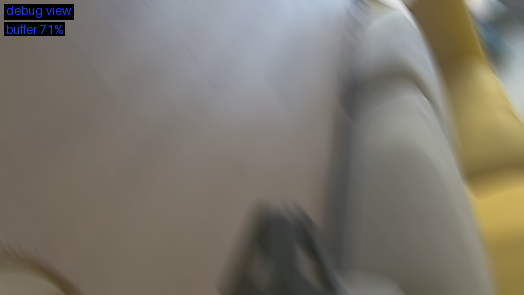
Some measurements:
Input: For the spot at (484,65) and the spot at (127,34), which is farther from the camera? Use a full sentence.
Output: Between the spot at (484,65) and the spot at (127,34), the object deeper in the scene is the spot at (484,65).
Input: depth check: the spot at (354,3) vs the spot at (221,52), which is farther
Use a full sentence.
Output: Given the spot at (354,3) and the spot at (221,52), the farther one from the lens is the spot at (354,3).
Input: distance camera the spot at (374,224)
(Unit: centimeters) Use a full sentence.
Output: The spot at (374,224) appears at a camera distance of 115.9 cm.
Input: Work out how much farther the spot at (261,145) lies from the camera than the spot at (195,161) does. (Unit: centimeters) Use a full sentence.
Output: With the spot at (195,161) set to zero depth, the spot at (261,145) sits at 27.0 cm.
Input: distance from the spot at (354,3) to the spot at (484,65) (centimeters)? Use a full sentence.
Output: As the crow flies, the spot at (354,3) to the spot at (484,65) is 94.8 cm.
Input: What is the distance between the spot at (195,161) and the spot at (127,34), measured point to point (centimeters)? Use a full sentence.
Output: The estimated distance from the spot at (127,34) to the spot at (195,161) is 26.7 cm.
